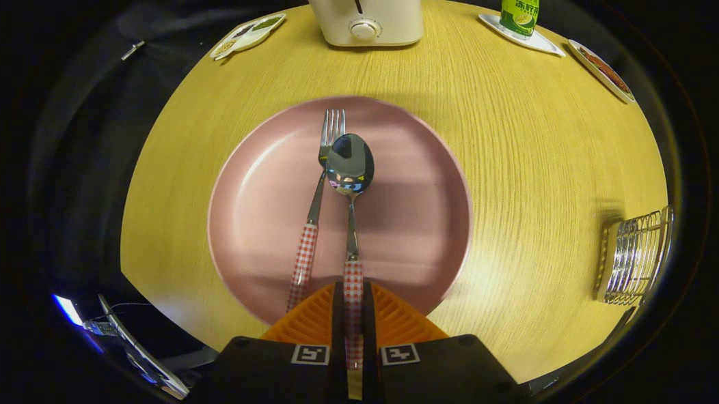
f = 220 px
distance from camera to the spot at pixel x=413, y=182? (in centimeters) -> The spot at pixel x=413, y=182 sits about 16.4 cm away.
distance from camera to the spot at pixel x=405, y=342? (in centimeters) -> The spot at pixel x=405, y=342 sits about 7.3 cm away.
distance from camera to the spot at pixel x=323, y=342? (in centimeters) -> The spot at pixel x=323, y=342 sits about 7.4 cm away.
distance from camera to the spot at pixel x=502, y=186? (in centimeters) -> The spot at pixel x=502, y=186 sits about 15.7 cm away.
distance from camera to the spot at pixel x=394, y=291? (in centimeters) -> The spot at pixel x=394, y=291 sits about 14.6 cm away.
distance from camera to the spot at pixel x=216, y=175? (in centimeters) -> The spot at pixel x=216, y=175 sits about 21.1 cm away.
